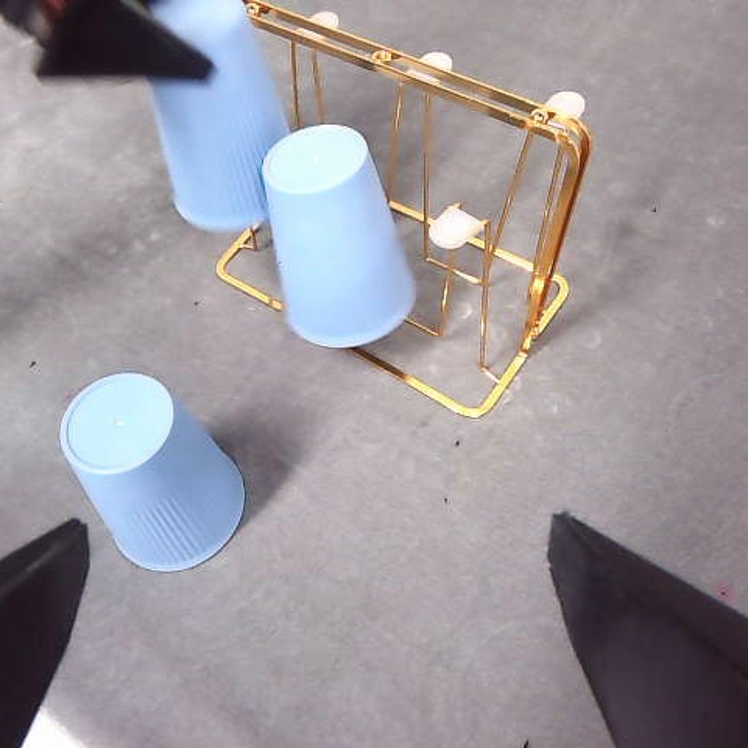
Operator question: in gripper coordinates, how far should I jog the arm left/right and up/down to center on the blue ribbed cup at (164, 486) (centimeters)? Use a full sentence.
Aligning the claw with the blue ribbed cup at (164, 486) in the gripper frame takes 8 centimeters to the left and 11 centimeters down.
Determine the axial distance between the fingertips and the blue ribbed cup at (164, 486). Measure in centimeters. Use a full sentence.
Measured along the approach axis, the fingertips are short of the blue ribbed cup at (164, 486) by 20 centimeters.
